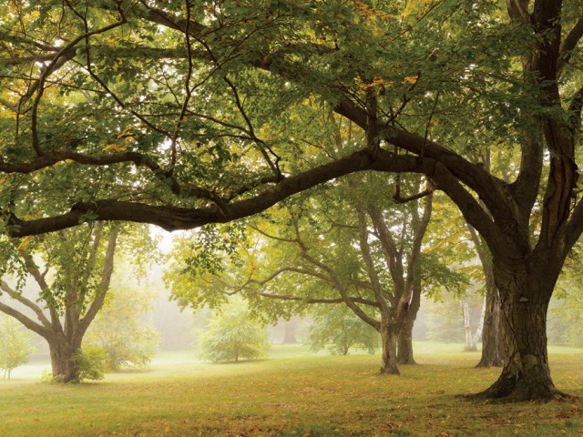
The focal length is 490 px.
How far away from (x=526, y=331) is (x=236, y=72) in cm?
730

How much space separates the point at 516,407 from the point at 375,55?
256 inches

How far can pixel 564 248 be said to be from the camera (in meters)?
9.85

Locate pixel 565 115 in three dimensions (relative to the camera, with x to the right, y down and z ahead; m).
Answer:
(4.39, -1.66, 7.87)

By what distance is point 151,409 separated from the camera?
1217 cm

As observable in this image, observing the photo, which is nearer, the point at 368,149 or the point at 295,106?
the point at 368,149

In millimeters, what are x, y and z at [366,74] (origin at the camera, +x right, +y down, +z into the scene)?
(1116, -2147, 7244)

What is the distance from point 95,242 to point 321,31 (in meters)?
16.1

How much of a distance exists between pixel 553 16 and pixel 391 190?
6551 millimetres

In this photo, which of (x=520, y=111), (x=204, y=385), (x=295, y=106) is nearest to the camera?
(x=520, y=111)

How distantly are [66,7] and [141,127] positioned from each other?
8.20 ft

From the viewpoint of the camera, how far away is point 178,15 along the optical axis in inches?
344

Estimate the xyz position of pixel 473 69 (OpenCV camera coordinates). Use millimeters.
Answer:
(2810, -2304, 7563)

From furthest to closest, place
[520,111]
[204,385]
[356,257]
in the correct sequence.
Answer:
[356,257] > [204,385] > [520,111]

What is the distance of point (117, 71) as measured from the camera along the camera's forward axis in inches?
285

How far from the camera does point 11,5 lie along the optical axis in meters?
9.15

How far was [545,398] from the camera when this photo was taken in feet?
29.9

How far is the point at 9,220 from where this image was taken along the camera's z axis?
21.1ft

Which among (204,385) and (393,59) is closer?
(393,59)

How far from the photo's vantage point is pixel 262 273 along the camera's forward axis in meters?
22.4

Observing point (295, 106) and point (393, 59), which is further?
point (295, 106)

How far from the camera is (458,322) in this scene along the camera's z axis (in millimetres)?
68363

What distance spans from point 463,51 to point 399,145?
9.00 ft
